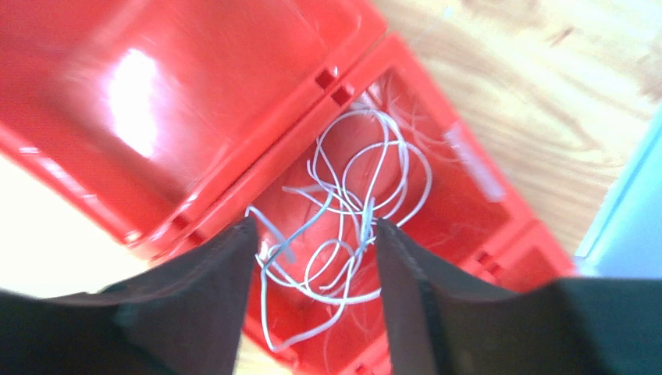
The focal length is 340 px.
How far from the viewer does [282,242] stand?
0.237 m

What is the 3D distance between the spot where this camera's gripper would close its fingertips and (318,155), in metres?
0.083

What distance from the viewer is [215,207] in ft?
0.481

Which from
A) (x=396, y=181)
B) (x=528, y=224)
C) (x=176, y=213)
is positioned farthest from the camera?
(x=396, y=181)

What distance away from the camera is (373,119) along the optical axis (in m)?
0.222

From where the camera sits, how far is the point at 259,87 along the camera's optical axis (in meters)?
0.210

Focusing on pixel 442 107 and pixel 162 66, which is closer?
pixel 442 107

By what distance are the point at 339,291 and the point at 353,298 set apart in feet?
0.071

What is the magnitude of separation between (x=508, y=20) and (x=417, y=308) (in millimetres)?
224

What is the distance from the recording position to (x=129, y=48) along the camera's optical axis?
0.195 meters

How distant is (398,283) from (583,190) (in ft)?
0.811

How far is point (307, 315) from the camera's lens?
0.803 feet

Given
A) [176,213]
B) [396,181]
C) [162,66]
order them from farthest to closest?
[396,181], [162,66], [176,213]

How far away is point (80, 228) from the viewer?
0.219 m

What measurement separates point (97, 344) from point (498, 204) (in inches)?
6.70

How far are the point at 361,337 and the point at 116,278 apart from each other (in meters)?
0.172

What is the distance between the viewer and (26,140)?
6.41 inches

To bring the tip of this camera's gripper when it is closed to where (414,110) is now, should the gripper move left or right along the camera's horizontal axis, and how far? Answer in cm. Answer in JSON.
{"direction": "right", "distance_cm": 4.8}

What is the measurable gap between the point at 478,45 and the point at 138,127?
22.8 centimetres

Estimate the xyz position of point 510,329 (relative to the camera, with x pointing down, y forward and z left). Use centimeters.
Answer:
(1.9, 4.4, -2.4)

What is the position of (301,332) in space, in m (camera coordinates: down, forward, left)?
(0.101, 0.230, 0.018)

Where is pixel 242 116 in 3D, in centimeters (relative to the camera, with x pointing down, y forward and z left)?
(-4.4, 21.3, 5.4)

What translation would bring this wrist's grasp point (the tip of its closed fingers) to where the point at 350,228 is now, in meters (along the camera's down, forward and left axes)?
(0.013, 0.091, -0.022)

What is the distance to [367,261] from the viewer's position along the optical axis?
24.3 cm

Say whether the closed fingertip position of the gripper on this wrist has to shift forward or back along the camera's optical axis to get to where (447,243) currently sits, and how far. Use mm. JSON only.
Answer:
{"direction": "forward", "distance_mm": 46}

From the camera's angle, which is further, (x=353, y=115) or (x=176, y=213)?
(x=353, y=115)

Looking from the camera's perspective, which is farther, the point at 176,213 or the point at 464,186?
the point at 464,186
